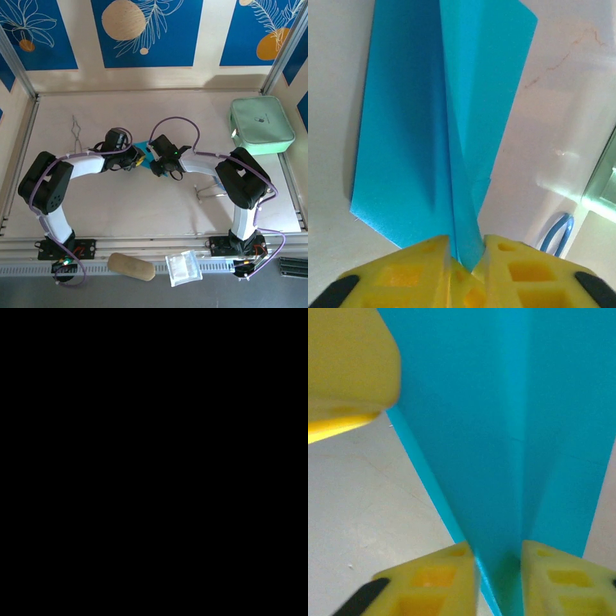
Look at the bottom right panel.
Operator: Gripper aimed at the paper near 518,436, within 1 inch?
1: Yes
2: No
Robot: 2
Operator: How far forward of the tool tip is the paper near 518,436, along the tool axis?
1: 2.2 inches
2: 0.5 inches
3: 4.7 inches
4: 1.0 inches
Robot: 4
